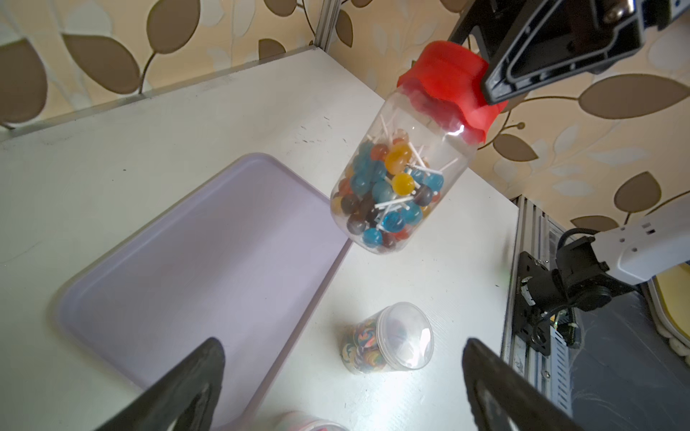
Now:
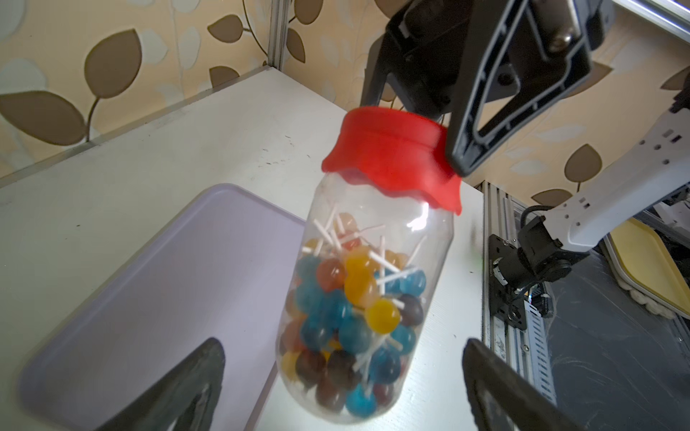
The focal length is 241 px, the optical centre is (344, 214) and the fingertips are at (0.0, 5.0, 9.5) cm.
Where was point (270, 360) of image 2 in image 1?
[292, 322]
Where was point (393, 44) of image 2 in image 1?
[486, 3]
